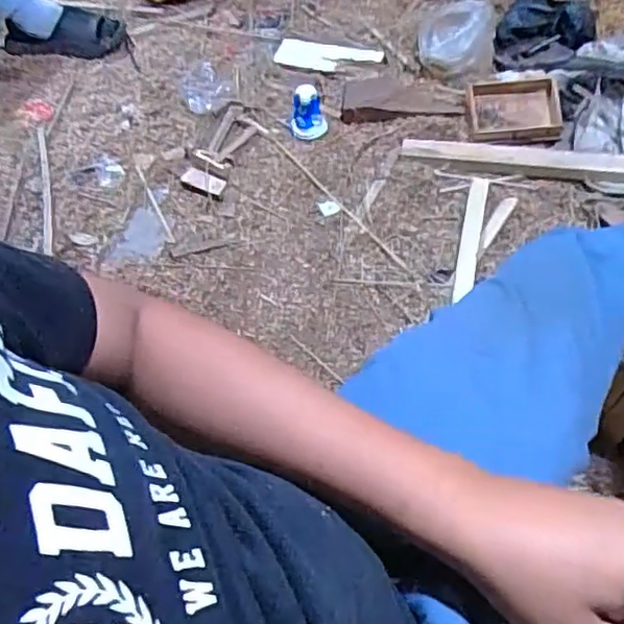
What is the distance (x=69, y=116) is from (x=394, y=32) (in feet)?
2.218

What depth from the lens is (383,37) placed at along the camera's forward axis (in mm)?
1385

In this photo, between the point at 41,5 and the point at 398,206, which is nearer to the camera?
the point at 398,206

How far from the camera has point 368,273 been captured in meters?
1.102

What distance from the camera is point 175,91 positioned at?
4.343ft

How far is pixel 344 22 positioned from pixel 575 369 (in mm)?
1119

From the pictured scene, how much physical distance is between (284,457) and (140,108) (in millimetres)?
1096

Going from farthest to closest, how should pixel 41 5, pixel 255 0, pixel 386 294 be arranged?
pixel 255 0 → pixel 41 5 → pixel 386 294

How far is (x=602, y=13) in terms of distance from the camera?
1.363 metres

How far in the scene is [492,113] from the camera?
4.053 ft

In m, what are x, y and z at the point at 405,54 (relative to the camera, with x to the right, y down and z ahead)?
(0.190, -0.522, 1.347)

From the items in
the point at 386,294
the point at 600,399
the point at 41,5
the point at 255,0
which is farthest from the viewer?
the point at 255,0

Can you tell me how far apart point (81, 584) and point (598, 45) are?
1353 millimetres

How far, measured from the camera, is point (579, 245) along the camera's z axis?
694 mm

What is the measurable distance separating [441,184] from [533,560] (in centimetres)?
94.9

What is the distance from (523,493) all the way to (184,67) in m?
1.232

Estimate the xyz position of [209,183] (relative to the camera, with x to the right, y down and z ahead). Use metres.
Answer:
(-0.180, -0.225, 1.161)

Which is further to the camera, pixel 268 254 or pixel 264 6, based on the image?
pixel 264 6

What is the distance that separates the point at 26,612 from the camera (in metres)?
0.175

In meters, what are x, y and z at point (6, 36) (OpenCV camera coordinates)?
(-0.639, -0.578, 1.389)

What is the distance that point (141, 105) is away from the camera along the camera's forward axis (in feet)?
4.276

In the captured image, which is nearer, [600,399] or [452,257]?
[600,399]

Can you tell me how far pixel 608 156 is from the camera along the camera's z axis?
3.844ft
